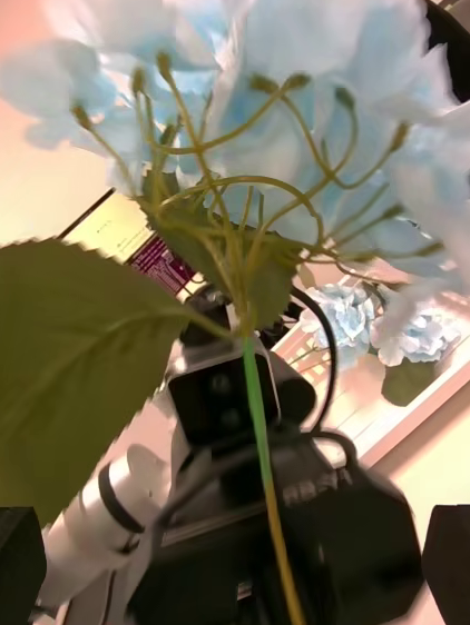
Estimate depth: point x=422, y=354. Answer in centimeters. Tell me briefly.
The distance from the camera to point x=422, y=354 is 61.1 cm.
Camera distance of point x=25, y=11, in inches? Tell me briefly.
Point x=25, y=11 appears at a camera distance of 76.0 in.
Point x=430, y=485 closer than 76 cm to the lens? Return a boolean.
True
